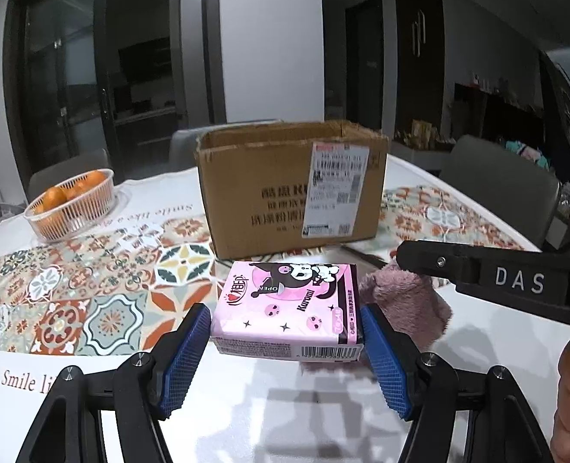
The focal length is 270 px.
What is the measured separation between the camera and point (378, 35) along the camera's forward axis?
2.25 m

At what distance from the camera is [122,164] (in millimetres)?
1456

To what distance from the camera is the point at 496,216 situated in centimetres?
47.1

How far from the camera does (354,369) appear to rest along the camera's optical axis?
213 mm

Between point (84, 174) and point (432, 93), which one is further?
point (432, 93)

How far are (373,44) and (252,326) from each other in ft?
11.11

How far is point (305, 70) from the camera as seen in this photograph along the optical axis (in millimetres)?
1354

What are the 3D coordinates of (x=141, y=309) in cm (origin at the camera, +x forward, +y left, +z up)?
(27.7, 17.4, -9.3)

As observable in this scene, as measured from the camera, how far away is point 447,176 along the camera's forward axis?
2.051 ft

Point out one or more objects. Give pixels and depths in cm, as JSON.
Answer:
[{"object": "patterned runner", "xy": [72, 291], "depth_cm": 29.6}, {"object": "pink tissue pack", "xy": [288, 308], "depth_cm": 12.2}, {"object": "open cardboard box", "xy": [292, 187], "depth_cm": 31.4}]

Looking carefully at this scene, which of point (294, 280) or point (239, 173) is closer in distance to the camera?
point (294, 280)

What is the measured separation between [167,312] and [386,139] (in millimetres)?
339

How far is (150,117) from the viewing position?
2.85 metres

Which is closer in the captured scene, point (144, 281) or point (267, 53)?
point (144, 281)

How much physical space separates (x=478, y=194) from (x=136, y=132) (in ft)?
11.76

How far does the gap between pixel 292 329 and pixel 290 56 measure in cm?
158.2

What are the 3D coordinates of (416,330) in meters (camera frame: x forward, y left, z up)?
(0.139, -0.080, -0.059)

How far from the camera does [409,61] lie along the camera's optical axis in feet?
6.83
